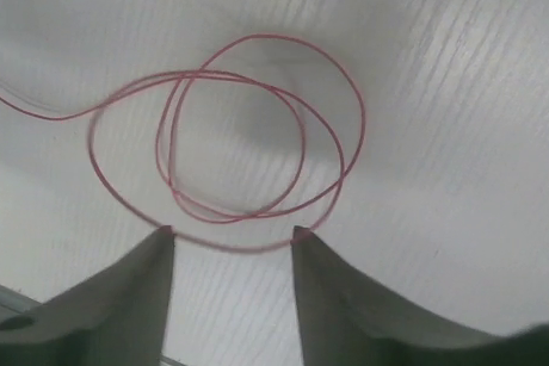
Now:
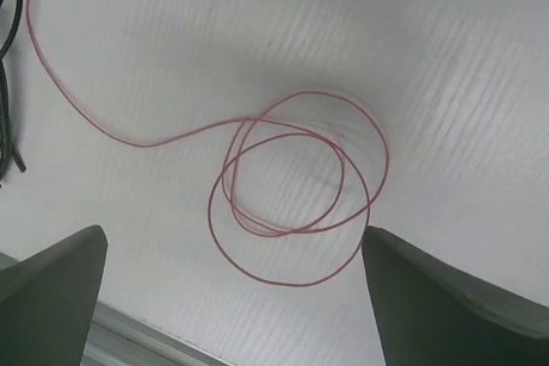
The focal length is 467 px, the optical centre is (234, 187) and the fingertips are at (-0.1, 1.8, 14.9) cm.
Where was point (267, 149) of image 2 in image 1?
[211, 114]
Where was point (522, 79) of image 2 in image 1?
[543, 4]
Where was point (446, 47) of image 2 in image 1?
out of view
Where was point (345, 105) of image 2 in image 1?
[307, 51]
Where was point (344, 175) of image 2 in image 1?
[305, 147]
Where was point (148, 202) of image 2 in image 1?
[74, 186]
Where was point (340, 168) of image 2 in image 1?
[300, 137]
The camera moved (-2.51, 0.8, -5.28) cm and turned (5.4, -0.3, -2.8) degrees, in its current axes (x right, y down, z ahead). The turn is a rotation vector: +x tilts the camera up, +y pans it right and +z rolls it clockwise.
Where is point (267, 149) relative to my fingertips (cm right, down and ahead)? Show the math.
In image 1: (211, 114)
Lens distortion: small
Corrected for the turn = (211, 114) rotated by (-5.4, 0.3, 2.8) degrees = (216, 158)
Parallax in x = 216 - 267 = -51 px
Pixels from centre = 216 - 234 = -18 px
Depth = (focal length × move right - pixels from centre × move ahead) / parallax = (467 × (-2.51) - (-18) × (-5.28)) / (-51) = (-1172.17 - 95.04) / (-51) = -1267.21 / (-51) = 24.8 cm
Right of the camera = (x - centre x) × depth / focal length = (267 - 234) × 24.8 / 467 = 1.8 cm
Down from the camera = (y - centre y) × depth / focal length = (149 - 187) × 24.8 / 467 = -2.0 cm
From the fingertips = (right, down, depth) - fingertips = (1.8, -2.0, 24.8) - (-0.1, 1.8, 14.9) = (1.9, -3.8, 9.9) cm
Between the fingers? no
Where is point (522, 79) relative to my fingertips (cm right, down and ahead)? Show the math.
In image 1: (543, 4)
Lens distortion: small
Corrected for the turn = (543, 4) rotated by (-5.4, 0.3, 2.8) degrees = (544, 67)
Parallax in x = 544 - 522 = 22 px
Pixels from centre = 544 - 234 = 310 px
Depth = (focal length × move right - pixels from centre × move ahead) / parallax = (467 × (-2.51) - 310 × (-5.28)) / 22 = (-1172.17 - (-1636.8)) / 22 = 464.63 / 22 = 21.1 cm
Right of the camera ≈ 13.2 cm
Down from the camera ≈ -4.9 cm
From the fingertips = (right, down, depth) - fingertips = (13.2, -4.9, 21.1) - (-0.1, 1.8, 14.9) = (13.3, -6.7, 6.2) cm
Between the fingers? no
